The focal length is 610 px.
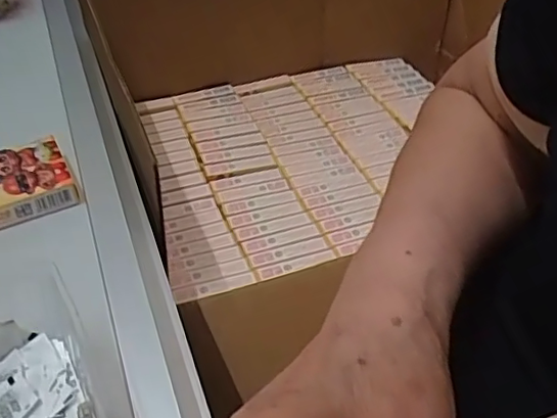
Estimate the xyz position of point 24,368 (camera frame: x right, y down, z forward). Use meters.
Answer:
(-0.136, 0.085, 0.322)

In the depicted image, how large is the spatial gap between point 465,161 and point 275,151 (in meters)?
0.474

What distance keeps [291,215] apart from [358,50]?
0.340 meters

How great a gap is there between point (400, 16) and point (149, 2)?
1.195ft

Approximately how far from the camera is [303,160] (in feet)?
2.548

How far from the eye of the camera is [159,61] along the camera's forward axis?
37.28 inches

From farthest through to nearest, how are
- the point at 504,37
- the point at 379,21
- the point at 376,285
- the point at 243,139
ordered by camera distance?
1. the point at 379,21
2. the point at 243,139
3. the point at 504,37
4. the point at 376,285

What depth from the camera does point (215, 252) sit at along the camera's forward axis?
653mm

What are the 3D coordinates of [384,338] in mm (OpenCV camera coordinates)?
(35, 43, 207)

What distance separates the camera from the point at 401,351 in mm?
204

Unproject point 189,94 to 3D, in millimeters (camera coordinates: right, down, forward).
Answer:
(-122, -157, 835)

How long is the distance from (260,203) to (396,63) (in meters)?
0.366

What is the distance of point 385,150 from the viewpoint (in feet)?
2.590

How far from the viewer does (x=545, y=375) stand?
0.973 feet

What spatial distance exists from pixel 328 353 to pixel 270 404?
27 millimetres

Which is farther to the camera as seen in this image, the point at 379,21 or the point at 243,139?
the point at 379,21

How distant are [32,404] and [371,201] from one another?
485 mm

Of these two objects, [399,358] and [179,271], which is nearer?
[399,358]

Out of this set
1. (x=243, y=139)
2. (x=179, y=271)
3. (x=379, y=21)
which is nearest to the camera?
(x=179, y=271)

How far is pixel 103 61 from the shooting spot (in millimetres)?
606

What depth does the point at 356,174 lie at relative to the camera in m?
0.757

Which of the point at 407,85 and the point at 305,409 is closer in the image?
the point at 305,409

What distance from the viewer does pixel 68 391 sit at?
0.312 m
